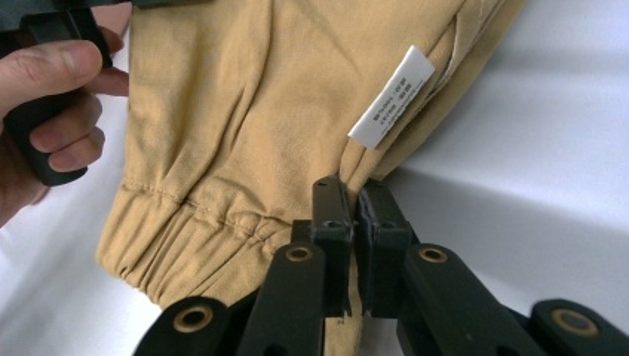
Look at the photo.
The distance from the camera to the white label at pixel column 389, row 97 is 73 millimeters.
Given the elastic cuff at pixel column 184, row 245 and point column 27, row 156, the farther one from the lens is point column 27, row 156.
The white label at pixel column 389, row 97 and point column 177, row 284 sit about 122 millimeters from each other.
